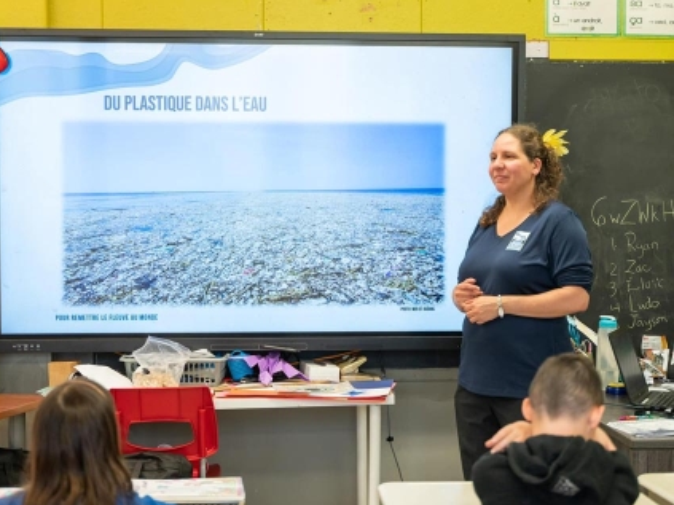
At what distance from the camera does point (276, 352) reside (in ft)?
13.3

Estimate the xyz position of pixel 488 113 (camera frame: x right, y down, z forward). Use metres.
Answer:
(0.64, -0.58, 4.13)

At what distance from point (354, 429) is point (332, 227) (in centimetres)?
91

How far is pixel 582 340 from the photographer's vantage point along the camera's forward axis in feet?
13.7

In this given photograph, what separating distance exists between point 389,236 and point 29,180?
4.88 ft

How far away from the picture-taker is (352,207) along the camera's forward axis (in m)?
4.10

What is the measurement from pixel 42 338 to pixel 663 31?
299 cm

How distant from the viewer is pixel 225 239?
4058mm

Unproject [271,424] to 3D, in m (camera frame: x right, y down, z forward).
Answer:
(-0.28, 0.75, 4.25)

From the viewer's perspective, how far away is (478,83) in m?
4.12

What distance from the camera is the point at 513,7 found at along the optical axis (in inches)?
170

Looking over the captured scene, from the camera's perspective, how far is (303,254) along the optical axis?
13.4ft

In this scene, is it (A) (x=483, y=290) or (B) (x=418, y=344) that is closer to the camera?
(A) (x=483, y=290)

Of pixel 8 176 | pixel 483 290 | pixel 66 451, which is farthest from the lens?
pixel 8 176

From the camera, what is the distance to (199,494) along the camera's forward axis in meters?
2.39

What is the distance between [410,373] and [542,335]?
113 centimetres

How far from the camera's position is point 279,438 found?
4.26 meters

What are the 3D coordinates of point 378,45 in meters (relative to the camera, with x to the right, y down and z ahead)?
(0.17, -0.86, 4.07)

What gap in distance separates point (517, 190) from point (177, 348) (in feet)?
4.92

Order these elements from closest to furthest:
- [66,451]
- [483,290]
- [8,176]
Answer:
[66,451] → [483,290] → [8,176]

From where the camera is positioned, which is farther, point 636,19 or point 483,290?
point 636,19

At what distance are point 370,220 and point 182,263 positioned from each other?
801 millimetres

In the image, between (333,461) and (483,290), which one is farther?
(333,461)
